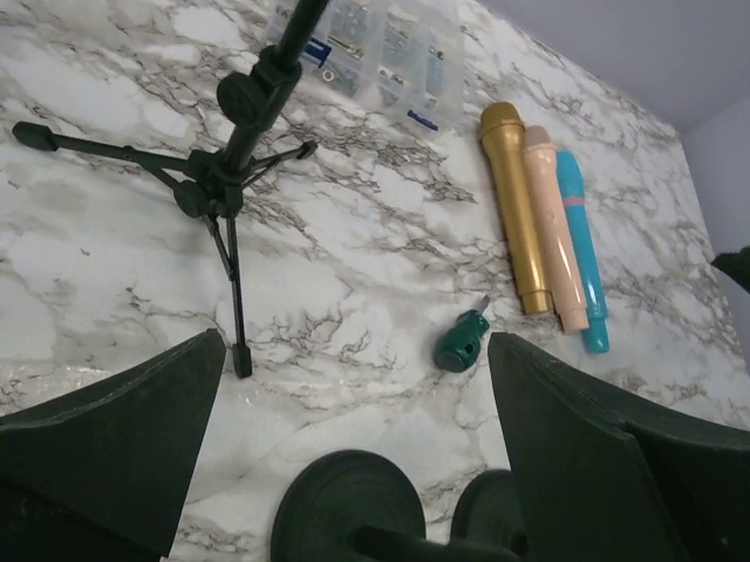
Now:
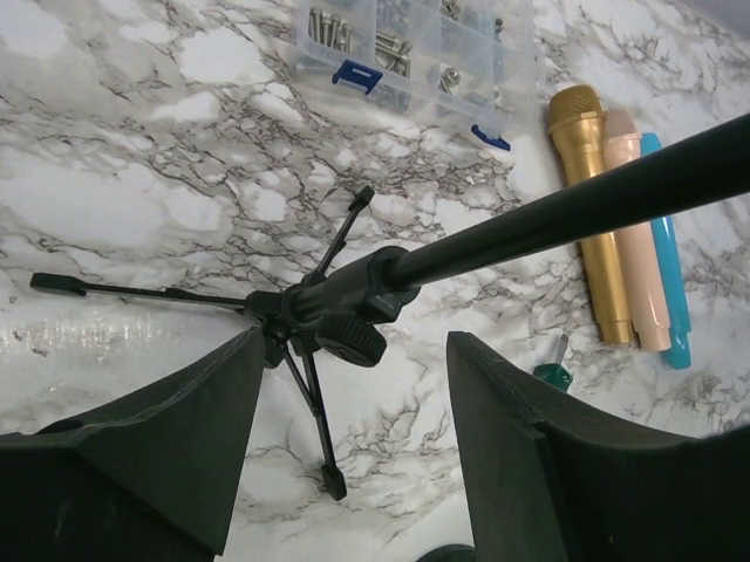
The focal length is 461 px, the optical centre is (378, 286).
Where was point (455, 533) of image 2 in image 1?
[365, 440]
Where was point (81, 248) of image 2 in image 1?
[66, 121]
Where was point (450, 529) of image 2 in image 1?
[361, 436]
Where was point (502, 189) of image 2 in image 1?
[435, 171]
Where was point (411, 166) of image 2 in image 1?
[355, 135]
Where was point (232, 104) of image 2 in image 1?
[211, 58]
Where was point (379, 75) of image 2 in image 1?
[329, 49]
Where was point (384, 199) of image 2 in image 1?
[329, 152]
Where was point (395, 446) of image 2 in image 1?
[315, 346]
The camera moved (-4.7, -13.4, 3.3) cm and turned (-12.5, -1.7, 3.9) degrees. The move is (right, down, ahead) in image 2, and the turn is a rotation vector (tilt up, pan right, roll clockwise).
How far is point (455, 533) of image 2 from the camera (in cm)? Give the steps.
Same point in image 1: (365, 440)
Lens distortion: small
Without the rotation = (365, 440) rotated by (12.5, 1.7, -3.9) degrees = (386, 334)
Shift in y = 334 - 533 = -199 px
Pixels from centre = 334 - 286 = 48 px
Depth = (focal length * move down - pixels from centre * move ahead) / shift = (461 * (-13.4) - 48 * 3.3) / (-199) = (-6177.4 - 158.4) / (-199) = -6335.8 / (-199) = 31.8 cm
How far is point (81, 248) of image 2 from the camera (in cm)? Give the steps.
Same point in image 1: (66, 121)
Lens distortion: small
Without the rotation = (66, 121) rotated by (12.5, 1.7, -3.9) degrees = (40, 25)
Shift in y = 25 - 248 = -223 px
Pixels from centre = 25 - 286 = -261 px
Depth = (focal length * move down - pixels from centre * move ahead) / shift = (461 * (-13.4) - (-261) * 3.3) / (-223) = (-6177.4 - (-861.3)) / (-223) = -5316.1 / (-223) = 23.8 cm
